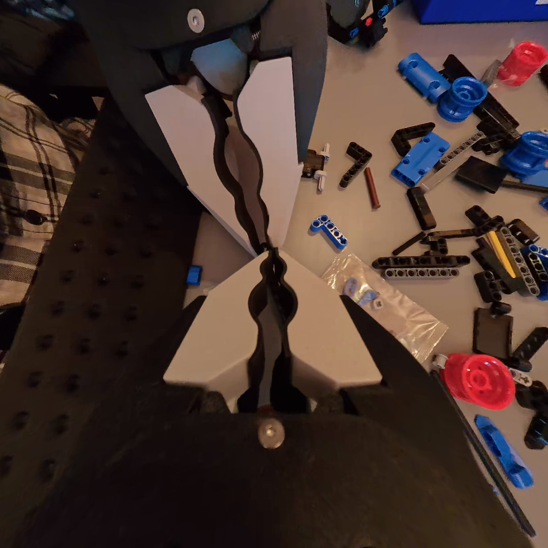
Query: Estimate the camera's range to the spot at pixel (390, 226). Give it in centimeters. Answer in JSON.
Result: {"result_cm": 19.1}
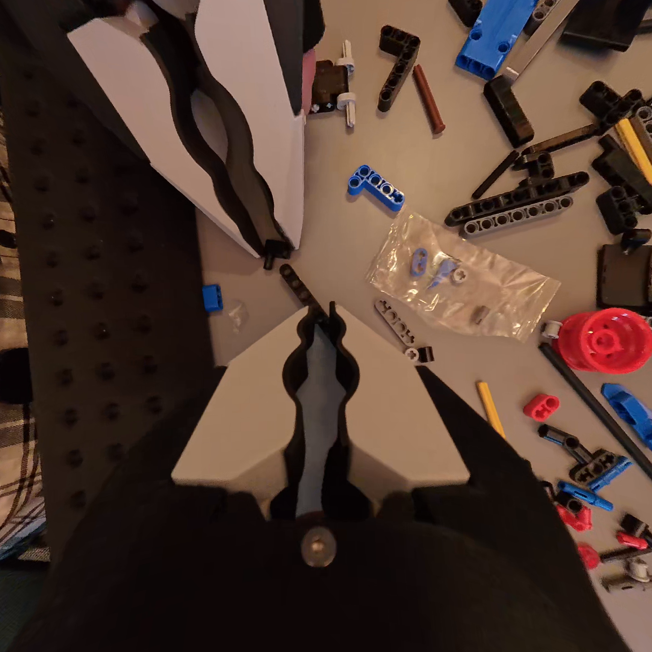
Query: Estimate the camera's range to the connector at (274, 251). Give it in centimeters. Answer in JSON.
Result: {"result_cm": 17.1}
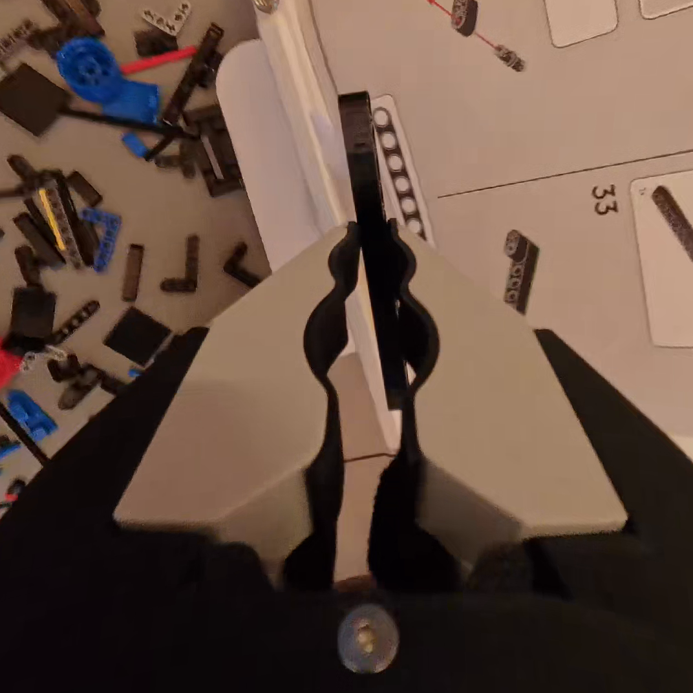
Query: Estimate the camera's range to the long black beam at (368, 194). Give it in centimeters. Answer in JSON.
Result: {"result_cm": 14.0}
